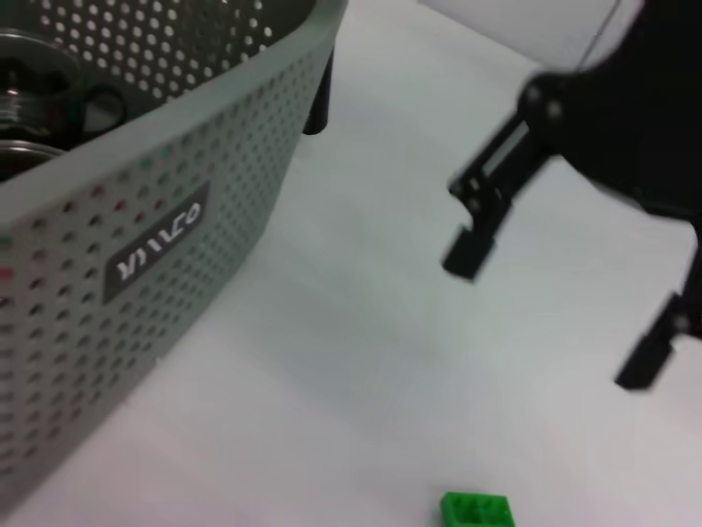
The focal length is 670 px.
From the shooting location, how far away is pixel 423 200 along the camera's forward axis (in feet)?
1.631

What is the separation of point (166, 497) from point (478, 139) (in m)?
0.435

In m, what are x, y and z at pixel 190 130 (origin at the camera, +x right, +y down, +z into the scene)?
(-0.047, -0.042, 0.206)

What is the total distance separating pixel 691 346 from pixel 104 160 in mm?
445

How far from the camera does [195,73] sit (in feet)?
1.313

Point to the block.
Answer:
[477, 511]

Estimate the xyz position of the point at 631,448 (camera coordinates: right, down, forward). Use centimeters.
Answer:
(16.2, 10.2, 38.1)

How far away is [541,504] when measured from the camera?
33.1 centimetres

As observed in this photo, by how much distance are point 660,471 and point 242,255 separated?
0.260 m

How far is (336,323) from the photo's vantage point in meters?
0.372

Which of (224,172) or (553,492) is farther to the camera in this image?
(553,492)

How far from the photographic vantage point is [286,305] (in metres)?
0.369

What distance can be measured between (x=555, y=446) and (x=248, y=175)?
0.719 ft

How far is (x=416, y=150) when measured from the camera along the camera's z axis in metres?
0.548

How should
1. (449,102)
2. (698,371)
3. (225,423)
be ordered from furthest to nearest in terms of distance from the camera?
(449,102), (698,371), (225,423)

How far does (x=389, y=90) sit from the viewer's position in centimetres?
61.3

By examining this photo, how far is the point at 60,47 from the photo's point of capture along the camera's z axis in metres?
0.417

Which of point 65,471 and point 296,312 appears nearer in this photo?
point 65,471
